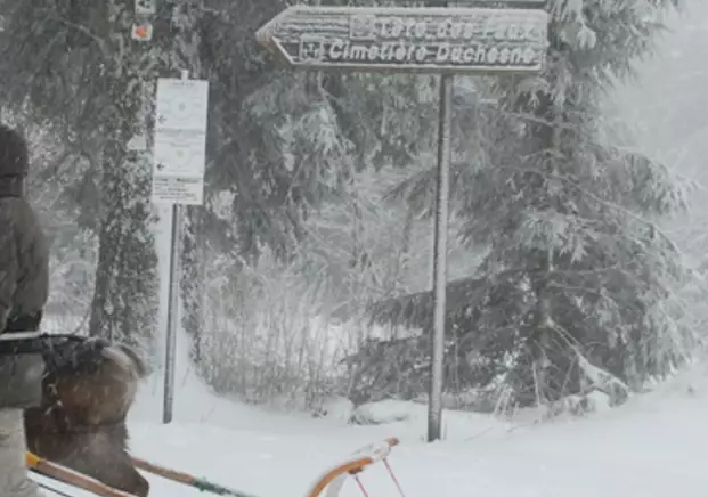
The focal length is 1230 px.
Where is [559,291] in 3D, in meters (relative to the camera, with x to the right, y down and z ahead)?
(2.16, 0.46, 13.23)

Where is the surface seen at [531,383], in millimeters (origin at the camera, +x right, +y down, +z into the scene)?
(1869, 1427, 13122)

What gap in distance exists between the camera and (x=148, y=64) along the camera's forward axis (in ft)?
36.2

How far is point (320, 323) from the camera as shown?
13486 mm

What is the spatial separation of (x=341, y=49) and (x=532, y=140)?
152 inches

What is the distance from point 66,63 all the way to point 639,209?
20.7 feet

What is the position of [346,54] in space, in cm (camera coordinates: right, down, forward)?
(-7, -155, 992)

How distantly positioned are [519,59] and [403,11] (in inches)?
39.0

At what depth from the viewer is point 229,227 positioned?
45.7 feet

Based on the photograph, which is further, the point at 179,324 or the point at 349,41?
the point at 179,324

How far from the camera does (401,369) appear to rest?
13296 mm

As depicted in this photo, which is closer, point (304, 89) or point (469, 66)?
point (469, 66)

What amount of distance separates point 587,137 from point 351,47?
13.2ft

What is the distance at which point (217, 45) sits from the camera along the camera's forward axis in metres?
12.3

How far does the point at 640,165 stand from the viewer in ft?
43.1

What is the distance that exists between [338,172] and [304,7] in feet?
11.7

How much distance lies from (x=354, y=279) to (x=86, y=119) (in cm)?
456

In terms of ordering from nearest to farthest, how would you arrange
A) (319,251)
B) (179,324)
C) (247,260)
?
(179,324) → (247,260) → (319,251)

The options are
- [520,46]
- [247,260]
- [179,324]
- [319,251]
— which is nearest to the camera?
[520,46]

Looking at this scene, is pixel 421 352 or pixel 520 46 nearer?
pixel 520 46

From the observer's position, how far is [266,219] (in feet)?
45.0

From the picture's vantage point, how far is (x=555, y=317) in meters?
13.2

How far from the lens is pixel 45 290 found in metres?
5.23
